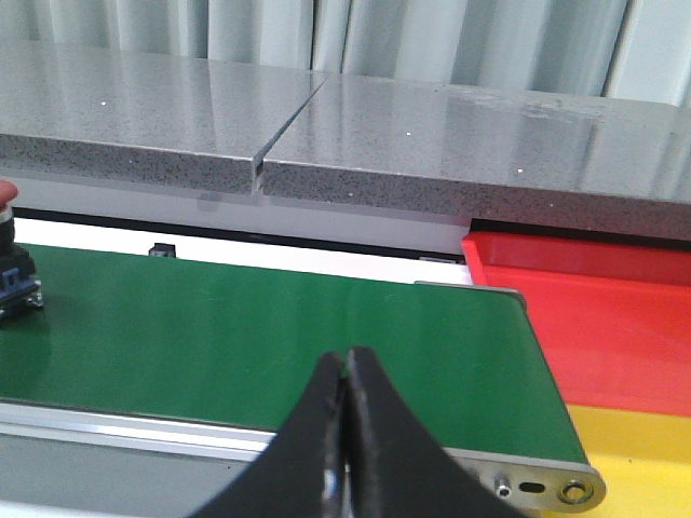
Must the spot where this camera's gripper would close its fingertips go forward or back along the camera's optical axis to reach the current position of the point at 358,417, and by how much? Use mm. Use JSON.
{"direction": "back", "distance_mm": 31}

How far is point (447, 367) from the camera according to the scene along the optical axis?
11.42 inches

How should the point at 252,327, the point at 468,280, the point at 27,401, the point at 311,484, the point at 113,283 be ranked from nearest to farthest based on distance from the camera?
the point at 311,484
the point at 27,401
the point at 252,327
the point at 113,283
the point at 468,280

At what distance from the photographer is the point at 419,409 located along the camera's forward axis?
10.22 inches

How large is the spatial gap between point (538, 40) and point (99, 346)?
0.944m

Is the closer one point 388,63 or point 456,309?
point 456,309

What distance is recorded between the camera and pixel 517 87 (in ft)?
3.309

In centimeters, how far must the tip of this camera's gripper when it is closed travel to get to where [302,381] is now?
16.2

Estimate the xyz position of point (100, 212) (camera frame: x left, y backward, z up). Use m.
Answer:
(0.265, -0.570, 0.038)

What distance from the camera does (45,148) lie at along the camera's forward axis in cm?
52.7

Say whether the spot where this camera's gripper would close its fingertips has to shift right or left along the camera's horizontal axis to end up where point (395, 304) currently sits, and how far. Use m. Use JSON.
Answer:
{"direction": "right", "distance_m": 0.030}

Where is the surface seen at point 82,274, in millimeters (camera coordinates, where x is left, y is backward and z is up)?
(174, -348, -17)

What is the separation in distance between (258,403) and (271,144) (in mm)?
364

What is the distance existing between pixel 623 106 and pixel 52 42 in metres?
1.070

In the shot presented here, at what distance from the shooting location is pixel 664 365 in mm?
416

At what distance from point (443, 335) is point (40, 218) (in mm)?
469

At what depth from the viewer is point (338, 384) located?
9.6cm

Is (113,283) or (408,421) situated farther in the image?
(113,283)

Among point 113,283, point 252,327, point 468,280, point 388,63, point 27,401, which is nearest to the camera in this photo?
point 27,401

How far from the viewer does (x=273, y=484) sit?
6.8 cm

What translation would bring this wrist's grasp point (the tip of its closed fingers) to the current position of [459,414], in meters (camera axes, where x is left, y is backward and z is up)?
(-0.053, -0.141, -0.049)

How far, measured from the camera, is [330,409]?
0.087 m

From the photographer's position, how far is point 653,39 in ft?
3.070

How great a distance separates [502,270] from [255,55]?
70.8 centimetres

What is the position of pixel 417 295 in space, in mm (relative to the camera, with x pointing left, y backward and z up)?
(-46, -354, -32)

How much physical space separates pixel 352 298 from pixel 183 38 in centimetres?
84.3

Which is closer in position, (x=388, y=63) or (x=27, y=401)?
(x=27, y=401)
